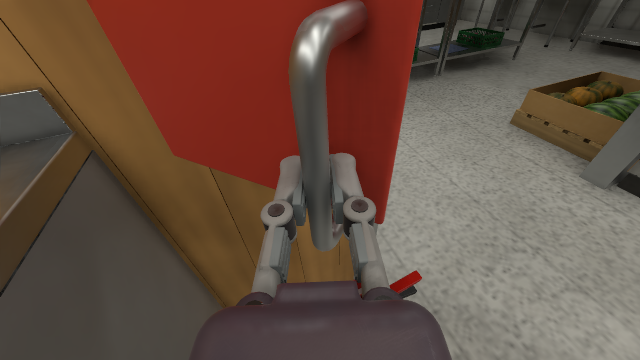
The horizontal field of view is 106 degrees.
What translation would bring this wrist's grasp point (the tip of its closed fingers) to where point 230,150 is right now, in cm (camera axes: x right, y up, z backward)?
(-7.2, 2.4, -7.6)

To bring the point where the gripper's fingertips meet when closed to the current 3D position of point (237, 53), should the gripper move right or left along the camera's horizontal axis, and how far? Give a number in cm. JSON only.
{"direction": "left", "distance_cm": 4.5}

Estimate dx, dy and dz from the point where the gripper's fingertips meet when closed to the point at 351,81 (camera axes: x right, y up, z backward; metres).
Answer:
(0.016, 0.046, 0.006)

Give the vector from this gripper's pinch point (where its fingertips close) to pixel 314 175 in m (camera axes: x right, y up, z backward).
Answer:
(-0.001, 0.002, 0.022)

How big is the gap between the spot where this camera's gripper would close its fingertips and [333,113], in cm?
3.8

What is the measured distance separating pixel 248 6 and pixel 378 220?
142 mm

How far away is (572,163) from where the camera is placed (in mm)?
1560

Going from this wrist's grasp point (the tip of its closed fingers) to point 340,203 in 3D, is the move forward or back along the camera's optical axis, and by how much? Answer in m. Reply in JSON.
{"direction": "back", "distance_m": 0.021}

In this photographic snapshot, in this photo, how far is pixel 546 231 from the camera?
3.932 ft

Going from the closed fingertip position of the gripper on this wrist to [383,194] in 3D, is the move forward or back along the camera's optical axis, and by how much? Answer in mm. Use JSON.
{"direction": "forward", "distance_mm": 29}

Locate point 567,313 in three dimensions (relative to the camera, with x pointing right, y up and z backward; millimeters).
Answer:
(944, -509, -926)

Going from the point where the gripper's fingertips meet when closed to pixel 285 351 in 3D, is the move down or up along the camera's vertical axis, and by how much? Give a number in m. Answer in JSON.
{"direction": "down", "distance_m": 0.035}

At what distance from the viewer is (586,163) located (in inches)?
61.10

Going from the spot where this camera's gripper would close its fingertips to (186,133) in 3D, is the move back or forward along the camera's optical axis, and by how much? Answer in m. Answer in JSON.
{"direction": "forward", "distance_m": 0.091}

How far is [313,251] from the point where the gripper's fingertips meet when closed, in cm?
65.6

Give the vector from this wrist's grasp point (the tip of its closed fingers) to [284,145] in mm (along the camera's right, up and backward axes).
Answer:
(-23, 23, -43)

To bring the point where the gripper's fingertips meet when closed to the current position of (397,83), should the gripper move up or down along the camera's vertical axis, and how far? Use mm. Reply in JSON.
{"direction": "up", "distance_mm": 42}

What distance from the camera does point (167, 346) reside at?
0.41 metres

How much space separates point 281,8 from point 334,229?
0.12 m

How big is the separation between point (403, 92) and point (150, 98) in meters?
0.20
